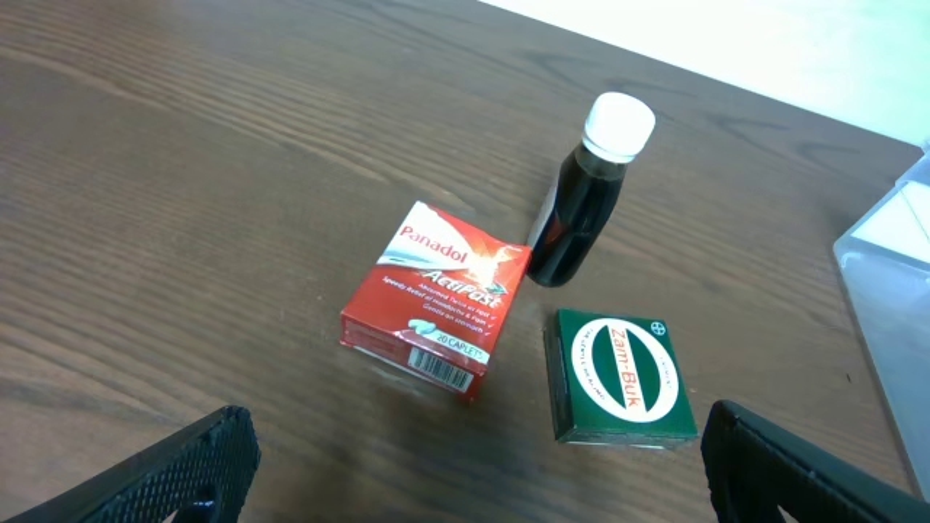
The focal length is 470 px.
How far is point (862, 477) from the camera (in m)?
0.064
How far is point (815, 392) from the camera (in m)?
0.281
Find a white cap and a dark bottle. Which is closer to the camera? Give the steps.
White cap: at (621, 118), depth ≈ 22.0 cm
Dark bottle: at (579, 202), depth ≈ 24.3 cm
Depths: 22.0 < 24.3
Answer: white cap
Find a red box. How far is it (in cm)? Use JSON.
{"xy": [425, 313], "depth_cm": 22.3}
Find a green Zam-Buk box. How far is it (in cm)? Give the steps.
Pixel: (618, 394)
Opposite edges: (550, 375), (683, 383)
Span in the image = √((683 − 550)² + (383 − 375)²) = 133 px
Actual span ≈ 6.6 cm
Depth = focal length × actual span / span in the image = 470 × 6.6 / 133 = 23.3 cm
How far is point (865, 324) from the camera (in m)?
0.326
